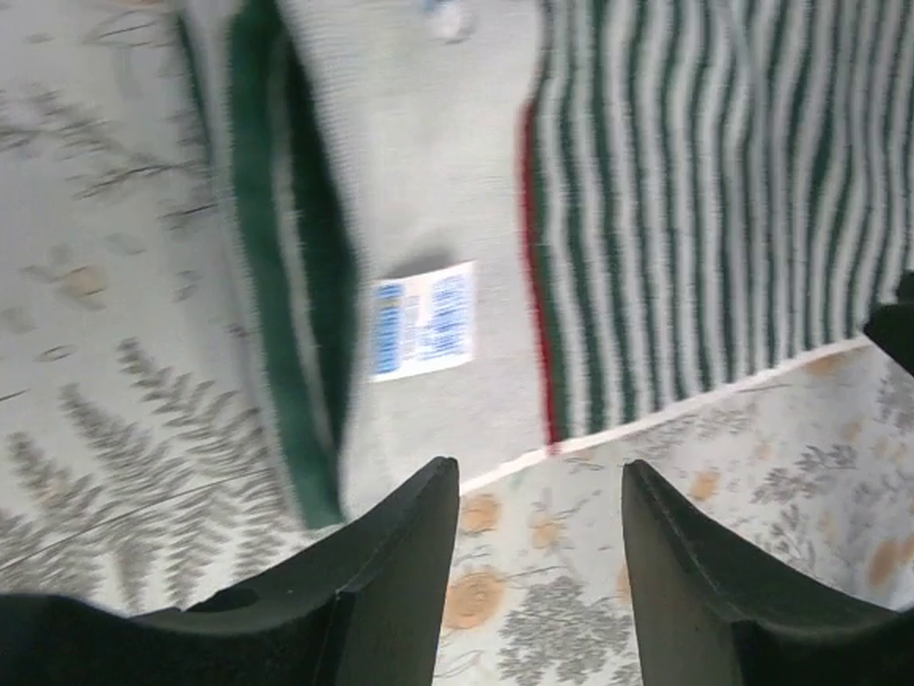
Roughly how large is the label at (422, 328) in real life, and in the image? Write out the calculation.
Actual span ≈ 3.2 cm
Edges: (421, 274), (424, 373)
Span in the image = sqrt((424 - 421)^2 + (373 - 274)^2) = 99 px
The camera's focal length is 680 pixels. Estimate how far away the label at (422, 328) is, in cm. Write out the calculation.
Distance from the camera = focal length * actual span / span in the image = 680 * 3.2 / 99 = 22.0 cm
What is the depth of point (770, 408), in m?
0.381
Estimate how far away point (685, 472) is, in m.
0.351
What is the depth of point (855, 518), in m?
0.472
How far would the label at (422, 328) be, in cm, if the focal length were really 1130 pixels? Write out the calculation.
Distance from the camera = focal length * actual span / span in the image = 1130 * 3.2 / 99 = 36.5 cm
